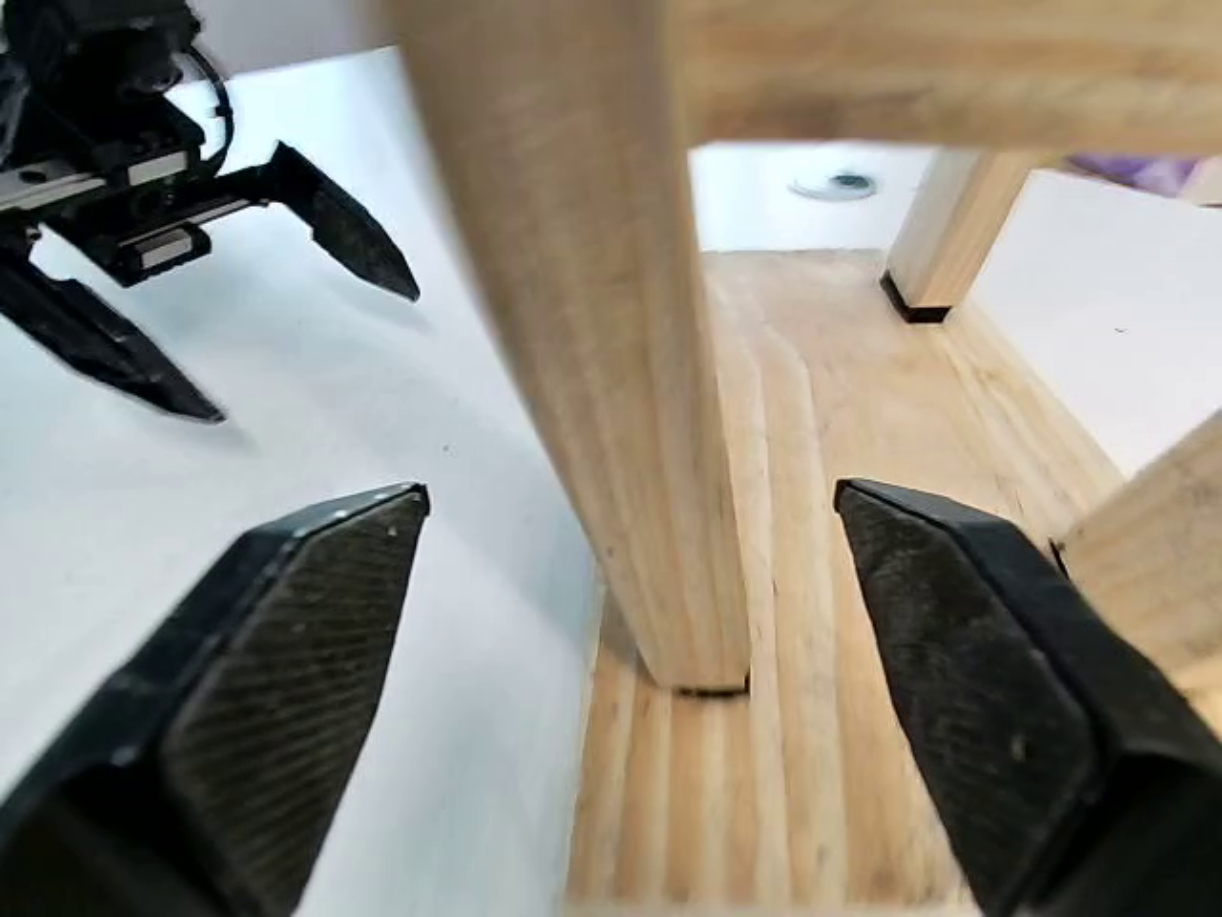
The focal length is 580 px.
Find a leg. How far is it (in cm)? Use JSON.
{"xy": [969, 191], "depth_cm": 22.2}
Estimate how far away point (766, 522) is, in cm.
17.7
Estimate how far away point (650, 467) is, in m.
0.09
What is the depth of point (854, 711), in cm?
13.4
